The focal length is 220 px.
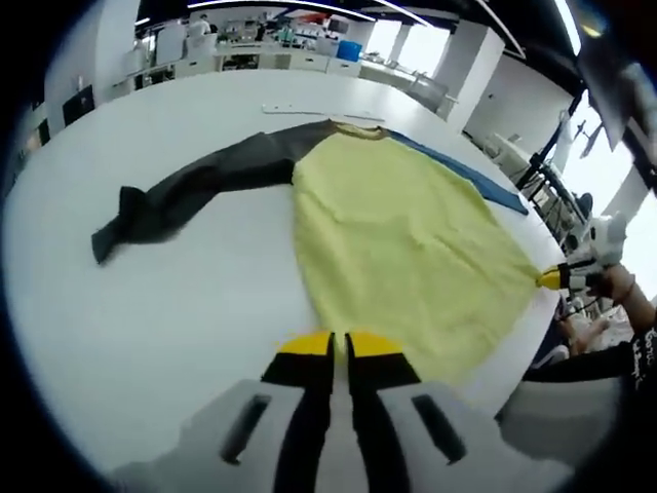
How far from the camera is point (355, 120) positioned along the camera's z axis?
1.412ft

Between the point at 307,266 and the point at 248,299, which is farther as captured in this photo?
the point at 307,266

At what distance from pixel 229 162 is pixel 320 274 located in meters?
0.18

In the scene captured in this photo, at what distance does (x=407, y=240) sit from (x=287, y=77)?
0.76m

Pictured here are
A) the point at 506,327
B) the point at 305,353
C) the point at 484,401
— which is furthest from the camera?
the point at 506,327

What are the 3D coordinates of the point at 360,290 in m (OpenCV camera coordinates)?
(0.019, 0.039, 0.175)

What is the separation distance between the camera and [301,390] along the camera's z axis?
63 millimetres

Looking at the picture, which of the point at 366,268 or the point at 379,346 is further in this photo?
the point at 366,268

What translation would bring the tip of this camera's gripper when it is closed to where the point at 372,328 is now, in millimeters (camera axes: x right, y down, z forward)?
(29, 16, 33)

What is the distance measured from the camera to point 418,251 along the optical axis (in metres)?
0.22

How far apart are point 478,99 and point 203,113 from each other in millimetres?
4779

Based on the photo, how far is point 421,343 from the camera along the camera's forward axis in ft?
0.51

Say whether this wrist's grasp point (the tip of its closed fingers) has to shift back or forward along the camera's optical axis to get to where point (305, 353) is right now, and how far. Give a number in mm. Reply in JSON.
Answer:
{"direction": "back", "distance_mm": 33}

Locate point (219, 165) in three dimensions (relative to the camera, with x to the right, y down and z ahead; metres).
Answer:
(-0.142, -0.092, 0.221)

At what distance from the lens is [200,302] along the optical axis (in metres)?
0.14

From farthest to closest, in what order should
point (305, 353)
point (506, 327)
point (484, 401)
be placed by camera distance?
point (506, 327), point (484, 401), point (305, 353)

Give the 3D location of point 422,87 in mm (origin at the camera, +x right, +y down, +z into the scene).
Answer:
(1102, -2009, 2122)

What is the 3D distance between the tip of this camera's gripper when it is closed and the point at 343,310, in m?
0.04

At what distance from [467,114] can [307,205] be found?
15.525 ft

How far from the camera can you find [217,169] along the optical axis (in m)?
0.22

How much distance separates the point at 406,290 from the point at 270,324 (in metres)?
0.12

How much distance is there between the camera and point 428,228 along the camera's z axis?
248mm

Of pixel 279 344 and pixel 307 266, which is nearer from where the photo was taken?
pixel 279 344

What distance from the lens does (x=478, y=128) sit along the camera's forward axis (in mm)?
3434

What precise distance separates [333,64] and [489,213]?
2359 millimetres

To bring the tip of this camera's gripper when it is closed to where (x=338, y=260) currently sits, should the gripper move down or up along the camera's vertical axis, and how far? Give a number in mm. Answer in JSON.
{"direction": "up", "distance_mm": 35}

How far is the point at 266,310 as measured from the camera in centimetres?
14.9
